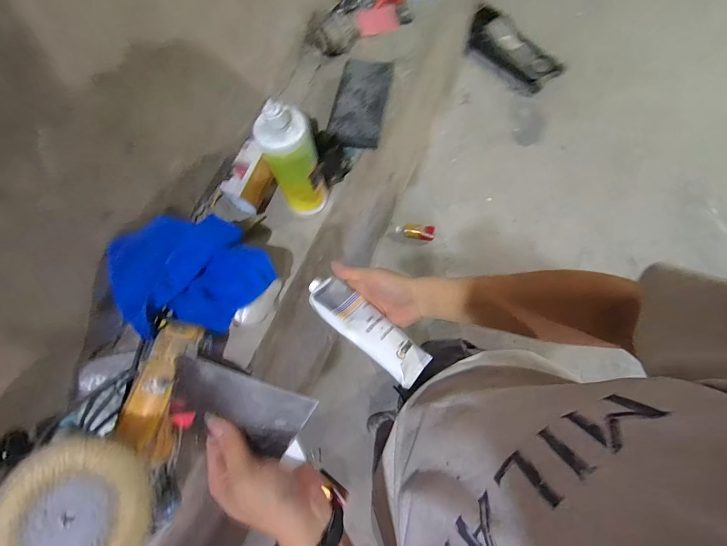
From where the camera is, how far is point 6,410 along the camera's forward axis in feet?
1.484

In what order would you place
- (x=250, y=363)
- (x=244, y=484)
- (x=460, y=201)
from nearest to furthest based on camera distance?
1. (x=244, y=484)
2. (x=250, y=363)
3. (x=460, y=201)

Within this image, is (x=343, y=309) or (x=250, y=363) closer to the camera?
(x=343, y=309)

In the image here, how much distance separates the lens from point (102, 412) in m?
0.502

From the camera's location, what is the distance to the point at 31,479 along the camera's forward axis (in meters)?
0.369

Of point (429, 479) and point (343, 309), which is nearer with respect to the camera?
point (429, 479)

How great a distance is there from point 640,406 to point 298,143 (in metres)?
0.492

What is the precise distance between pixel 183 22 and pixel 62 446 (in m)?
0.600

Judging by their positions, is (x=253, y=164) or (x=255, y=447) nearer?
(x=255, y=447)

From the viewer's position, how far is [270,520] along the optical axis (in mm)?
270

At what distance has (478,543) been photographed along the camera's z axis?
0.221m

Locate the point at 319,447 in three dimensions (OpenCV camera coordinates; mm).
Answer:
(-172, 676, 1236)

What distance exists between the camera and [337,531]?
0.302 meters

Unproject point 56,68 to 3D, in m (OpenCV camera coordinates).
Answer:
(-0.354, -0.235, 0.367)

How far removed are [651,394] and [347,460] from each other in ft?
4.019

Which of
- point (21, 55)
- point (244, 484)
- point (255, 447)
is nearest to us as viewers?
point (244, 484)

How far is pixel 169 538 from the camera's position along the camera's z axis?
20.15 inches

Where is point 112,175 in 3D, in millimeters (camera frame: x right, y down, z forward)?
(-366, -142, 465)

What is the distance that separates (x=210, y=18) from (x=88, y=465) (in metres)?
0.669

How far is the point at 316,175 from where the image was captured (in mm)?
594

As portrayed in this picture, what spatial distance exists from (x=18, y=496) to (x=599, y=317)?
68.0cm

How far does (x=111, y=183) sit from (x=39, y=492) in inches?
15.61

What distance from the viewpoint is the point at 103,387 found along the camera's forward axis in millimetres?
528
